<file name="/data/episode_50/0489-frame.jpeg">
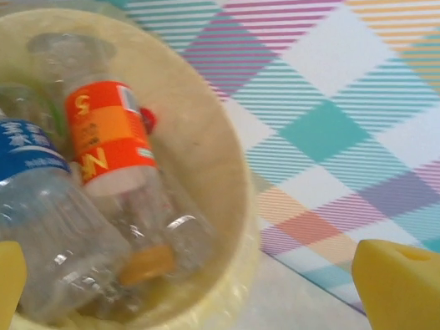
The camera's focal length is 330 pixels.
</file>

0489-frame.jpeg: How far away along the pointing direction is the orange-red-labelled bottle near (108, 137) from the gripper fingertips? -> Around 5.8 inches to go.
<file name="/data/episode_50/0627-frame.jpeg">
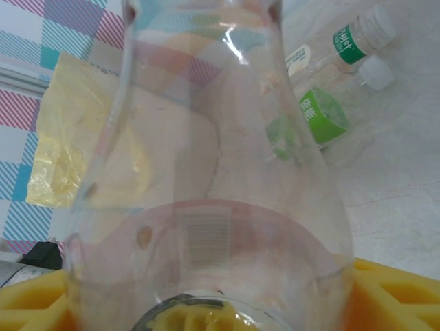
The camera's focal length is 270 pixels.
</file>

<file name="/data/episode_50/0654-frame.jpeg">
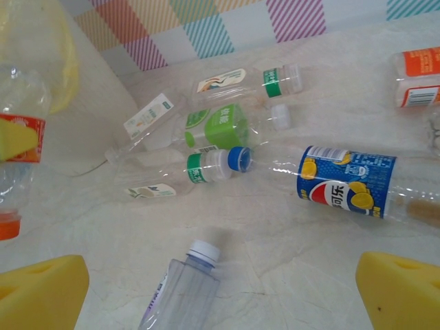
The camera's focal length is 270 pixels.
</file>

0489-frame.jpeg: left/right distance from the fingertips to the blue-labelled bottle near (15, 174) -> My estimate is 4.0 inches to the left.
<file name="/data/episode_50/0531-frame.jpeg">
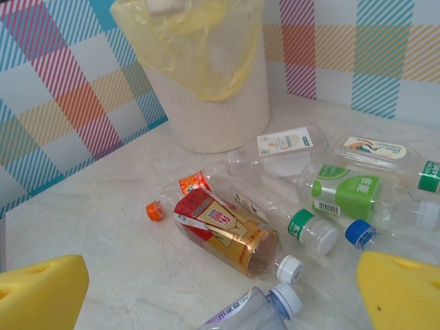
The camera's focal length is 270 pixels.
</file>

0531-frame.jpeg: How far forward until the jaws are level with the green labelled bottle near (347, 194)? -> About 8.6 inches along the axis.
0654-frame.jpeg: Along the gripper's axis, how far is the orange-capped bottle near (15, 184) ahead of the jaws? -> 5.2 inches.
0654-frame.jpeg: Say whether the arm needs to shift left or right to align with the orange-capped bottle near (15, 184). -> My answer: left.
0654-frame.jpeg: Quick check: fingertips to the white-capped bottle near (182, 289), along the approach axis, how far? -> I'd say 4.2 inches.
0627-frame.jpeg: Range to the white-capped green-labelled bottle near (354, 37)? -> I'd say 11.0 inches.
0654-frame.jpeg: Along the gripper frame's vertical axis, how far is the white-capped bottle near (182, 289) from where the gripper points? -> Around 5.6 inches down, I think.
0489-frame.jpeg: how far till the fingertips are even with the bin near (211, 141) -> 9.6 inches along the approach axis.
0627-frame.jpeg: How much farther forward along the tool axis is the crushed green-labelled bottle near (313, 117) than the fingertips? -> 8.6 inches or so.
